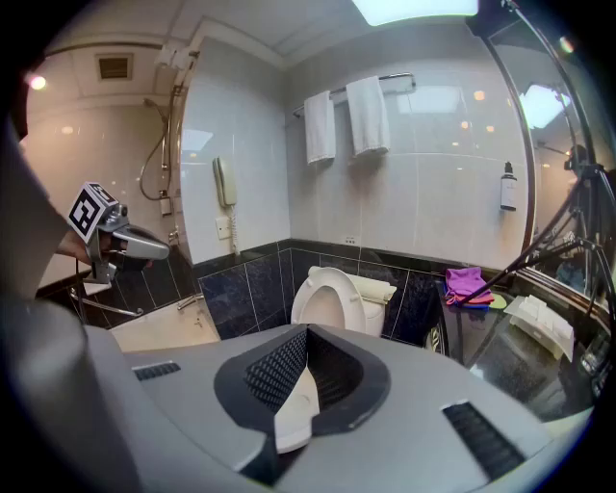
(1) 310 millimeters — is the surface at column 405, row 257 closer than that to the camera?
Solution: no
(2) camera to the surface at column 404, row 176 longer than camera to the surface at column 195, row 309?
Solution: no
(3) What depth would a depth sensor at the camera report for the surface at column 213, row 165? I need it in mm. Just the number.
Solution: 486
(4) Compared with the surface at column 370, row 284, is the surface at column 362, row 151 closer to the camera?
Solution: yes
(5) What is the distance between the camera and the surface at column 434, row 314? I need it in mm. Just the number.
Solution: 426
